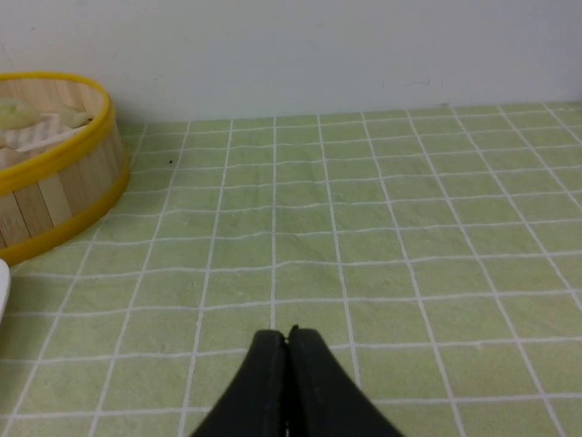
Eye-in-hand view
Query: How much farther into the scene does the surface at (x=458, y=136) lie than the surface at (x=479, y=204)?
Options: 10.3 centimetres | 17.2 centimetres | 6.1 centimetres
Result: 10.3 centimetres
Query: How much farther into the scene does the surface at (x=564, y=31) lie than the surface at (x=60, y=204)?
Options: 9.7 centimetres | 14.0 centimetres
Result: 14.0 centimetres
Query: How much farther into the scene does the surface at (x=523, y=196) lie than the surface at (x=41, y=381)?
Options: 4.8 centimetres | 13.6 centimetres | 9.6 centimetres | 6.8 centimetres
Result: 13.6 centimetres
Query: Is the gap between the camera and the surface at (x=402, y=177) smaller than 100 centimetres?
Options: No | Yes
Result: Yes
Query: How far is the surface at (x=564, y=31) away from the surface at (x=458, y=136)?
Options: 15.0 centimetres | 7.4 centimetres
Result: 15.0 centimetres
